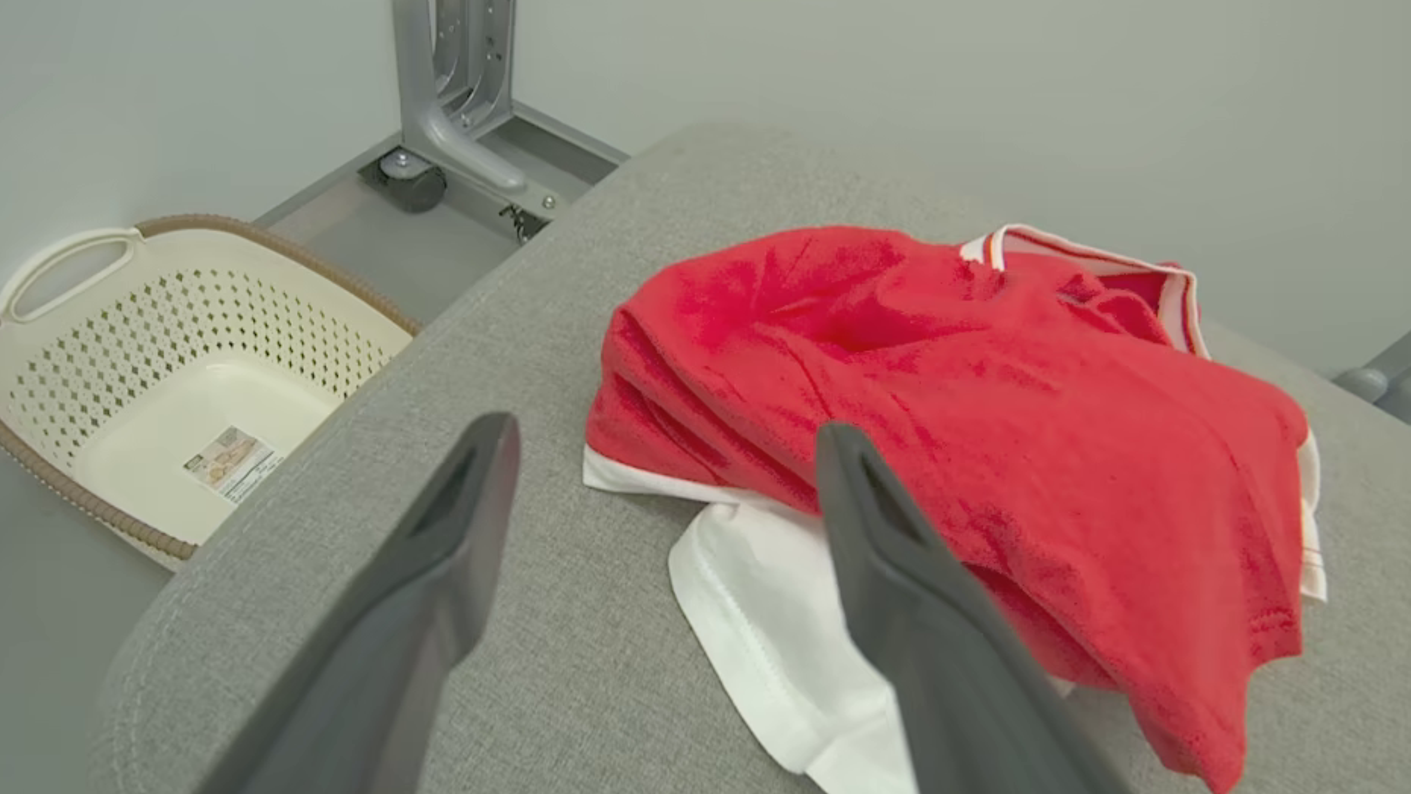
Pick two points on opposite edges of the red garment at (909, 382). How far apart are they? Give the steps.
Real size: about 21.5 cm
Edges: (689, 261), (1298, 597)
Apparent size = sqrt((1298 - 689)^2 + (597 - 261)^2) = 696 px
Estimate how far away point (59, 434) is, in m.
0.597
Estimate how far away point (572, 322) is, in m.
0.311
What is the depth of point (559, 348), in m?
0.303
